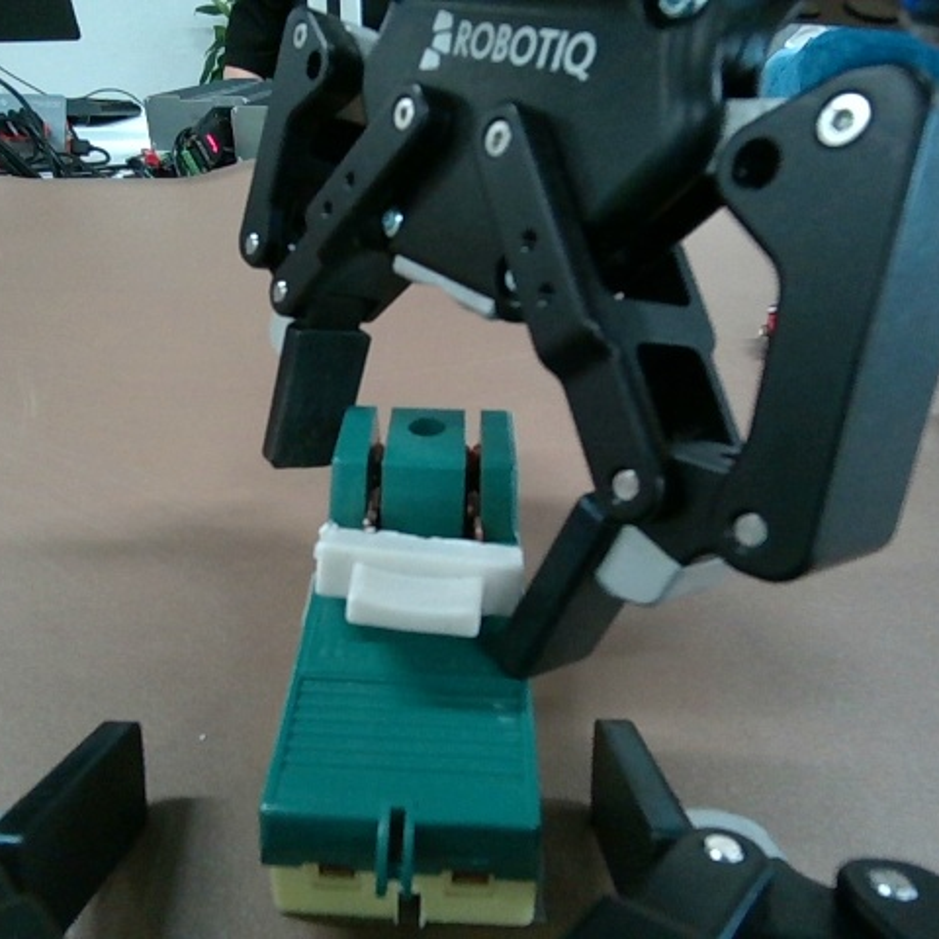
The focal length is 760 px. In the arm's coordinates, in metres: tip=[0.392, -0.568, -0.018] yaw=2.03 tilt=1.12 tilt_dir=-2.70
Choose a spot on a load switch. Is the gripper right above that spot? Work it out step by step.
Load switch: at (407, 734)
Going straight down, the gripper lands at: (369, 764)
Error right in the image ≈ 0.009 m
Error up in the image ≈ -0.023 m, after correcting for the viewing angle (in raw pixels, the point is above the landing spot)
Image right, in the arm's axes = (cos(yaw), sin(yaw)) = (cos(2.03), sin(2.03)) = (-0.443, 0.896)
Image up, in the arm's axes = (-sin(yaw), cos(yaw)) = (-0.896, -0.443)
Move = error right * image right + error up * image up = 0.009 * (-0.443, 0.896) + (-0.023) * (-0.896, -0.443) = (0.017, 0.018) m
New position = tip + move = (0.392, -0.568) + (0.017, 0.018) = (0.409, -0.550) m
Length of the move = sqrt(0.017^2 + 0.018^2) = 0.025 m
Lined up (within 0.02 m)? 0.025 >= 0.02, so no
